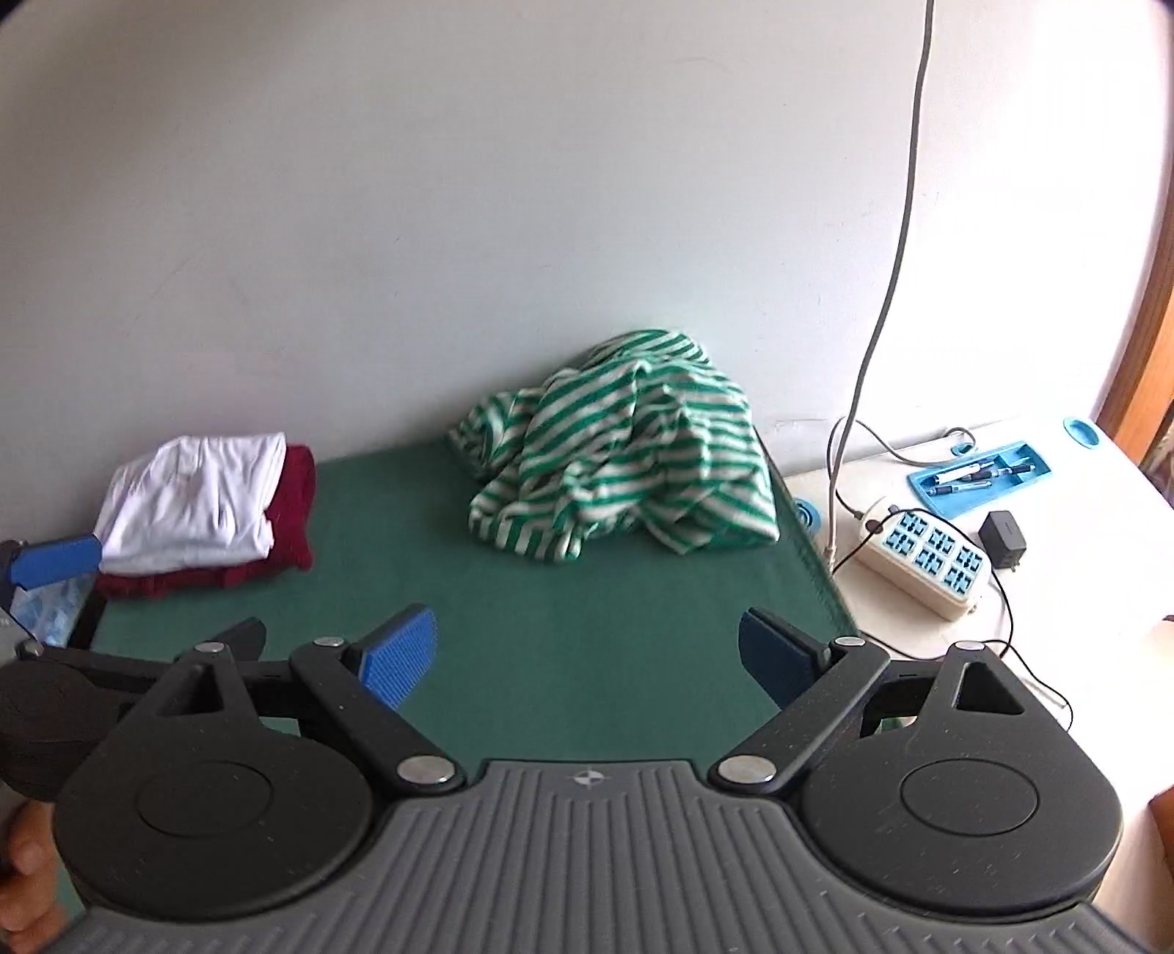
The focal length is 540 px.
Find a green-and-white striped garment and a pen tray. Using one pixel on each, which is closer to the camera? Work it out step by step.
Green-and-white striped garment: pixel (642, 435), depth ≈ 47.3 cm
Pen tray: pixel (952, 505), depth ≈ 58.7 cm
Comparison: 47.3 < 58.7
Closer to the camera: green-and-white striped garment
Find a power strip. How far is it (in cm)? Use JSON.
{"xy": [919, 551], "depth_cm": 49.9}
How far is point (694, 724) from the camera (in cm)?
32.4
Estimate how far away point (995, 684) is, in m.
0.07
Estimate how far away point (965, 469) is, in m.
0.64
